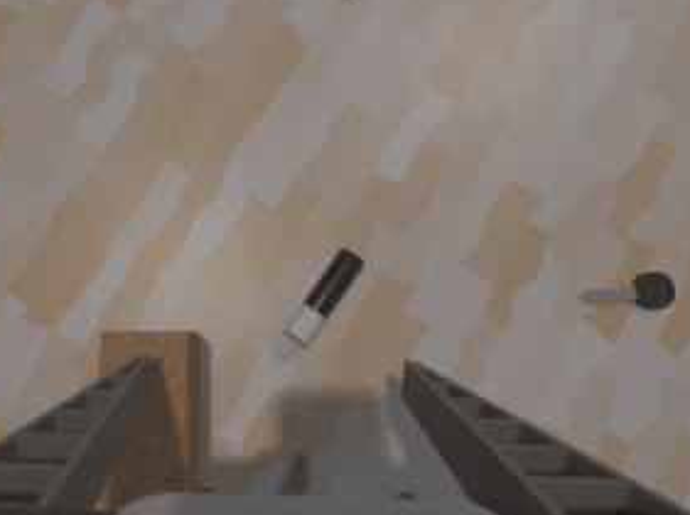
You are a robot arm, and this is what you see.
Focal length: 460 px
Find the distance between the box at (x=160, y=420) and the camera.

0.168 m.

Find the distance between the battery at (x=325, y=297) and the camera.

0.223 m.

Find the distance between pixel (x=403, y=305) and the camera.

0.245 m.

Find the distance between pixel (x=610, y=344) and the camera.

0.263 m.

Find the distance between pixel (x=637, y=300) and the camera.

0.268 m.

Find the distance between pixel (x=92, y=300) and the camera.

0.212 m.

